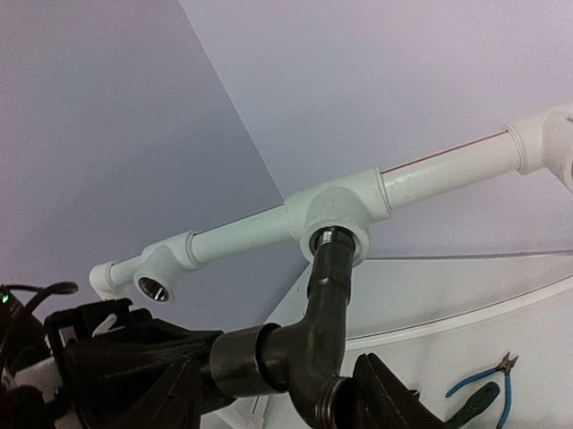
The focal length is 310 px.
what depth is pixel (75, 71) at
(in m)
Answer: about 0.448 m
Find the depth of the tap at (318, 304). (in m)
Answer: about 0.118 m
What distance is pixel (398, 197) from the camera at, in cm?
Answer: about 17.3 cm
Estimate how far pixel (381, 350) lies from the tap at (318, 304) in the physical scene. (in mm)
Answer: about 470 mm
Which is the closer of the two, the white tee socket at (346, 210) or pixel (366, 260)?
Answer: the white tee socket at (346, 210)
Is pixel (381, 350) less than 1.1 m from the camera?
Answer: yes
